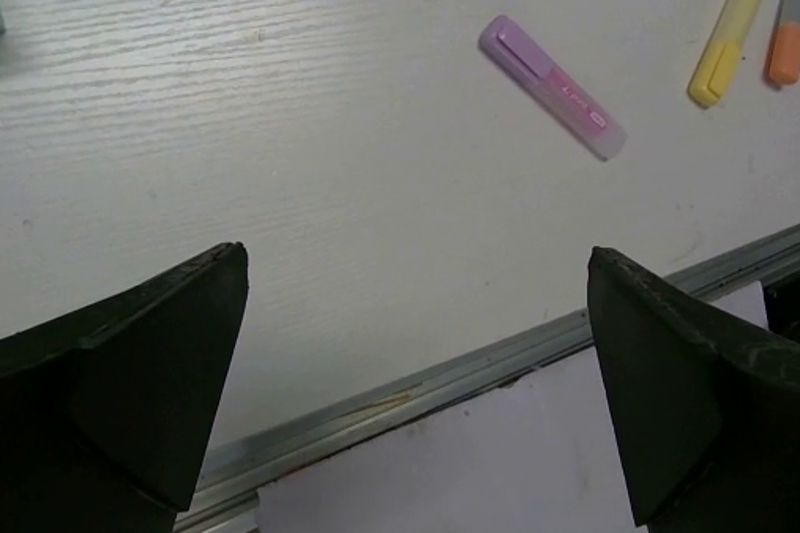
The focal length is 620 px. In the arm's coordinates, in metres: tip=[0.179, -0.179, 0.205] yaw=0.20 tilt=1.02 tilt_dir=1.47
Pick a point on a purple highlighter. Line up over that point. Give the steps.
Purple highlighter: pixel (505, 43)
Where the gripper would land: (269, 243)
Gap right in the image ≈ 0.130 m
Gap up in the image ≈ 0.117 m
Image right, in the arm's axes = (cos(yaw), sin(yaw)) = (cos(0.20), sin(0.20)) = (0.980, 0.199)
Image up, in the arm's axes = (-sin(yaw), cos(yaw)) = (-0.199, 0.980)
Move = gap right · image right + gap up · image up = 0.130 · (0.980, 0.199) + 0.117 · (-0.199, 0.980) = (0.104, 0.141) m
New position = tip + move = (0.179, -0.179) + (0.104, 0.141) = (0.283, -0.038) m
Length of the move = √(0.104² + 0.141²) = 0.175 m
Lined up before moving (within 0.02 m)? 0.175 ≥ 0.02, so no
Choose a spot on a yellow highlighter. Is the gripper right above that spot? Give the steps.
Yellow highlighter: pixel (712, 78)
Where the gripper would land: (269, 243)
Gap right in the image ≈ 0.297 m
Gap up in the image ≈ 0.114 m
Image right, in the arm's axes = (cos(yaw), sin(yaw)) = (cos(0.20), sin(0.20)) = (0.980, 0.199)
Image up, in the arm's axes = (-sin(yaw), cos(yaw)) = (-0.199, 0.980)
Move = gap right · image right + gap up · image up = 0.297 · (0.980, 0.199) + 0.114 · (-0.199, 0.980) = (0.268, 0.171) m
New position = tip + move = (0.179, -0.179) + (0.268, 0.171) = (0.447, -0.008) m
Length of the move = √(0.268² + 0.171²) = 0.318 m
Lined up (within 0.02 m)? 0.318 ≥ 0.02, so no
